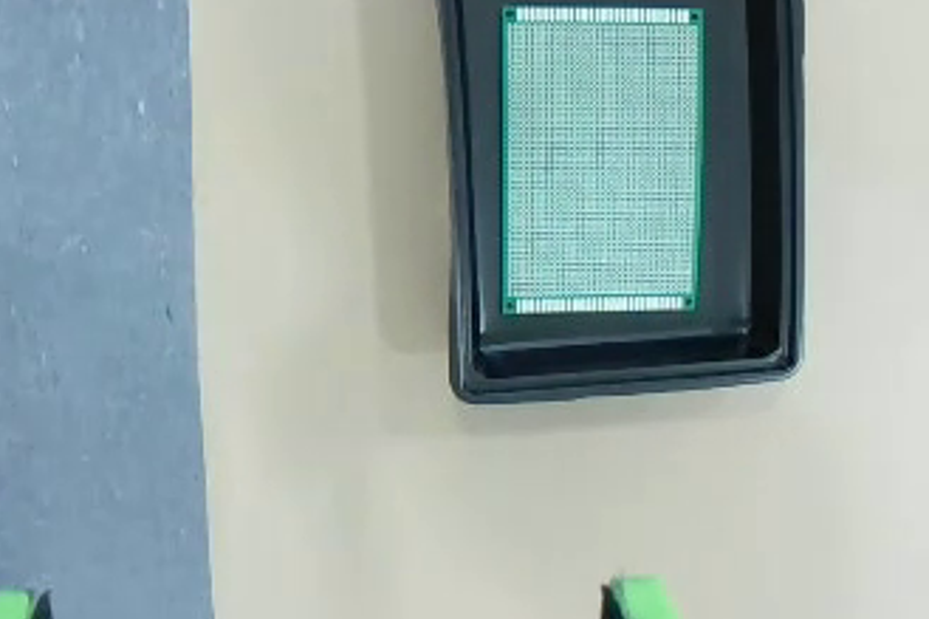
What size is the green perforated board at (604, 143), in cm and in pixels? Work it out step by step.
True size ≈ 11.9 cm
Endpoints: (604, 9), (604, 312)
Size in the image = 312 - 9 = 303 px
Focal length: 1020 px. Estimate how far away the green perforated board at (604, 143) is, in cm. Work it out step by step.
Depth = focal length * true size / size in the image = 1020 * 11.9 / 303 = 40.1 cm
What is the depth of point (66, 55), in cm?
125.3
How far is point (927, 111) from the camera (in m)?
0.375
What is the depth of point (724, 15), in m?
0.367
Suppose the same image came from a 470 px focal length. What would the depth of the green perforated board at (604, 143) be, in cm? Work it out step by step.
Depth = focal length * true size / size in the image = 470 * 11.9 / 303 = 18.5 cm
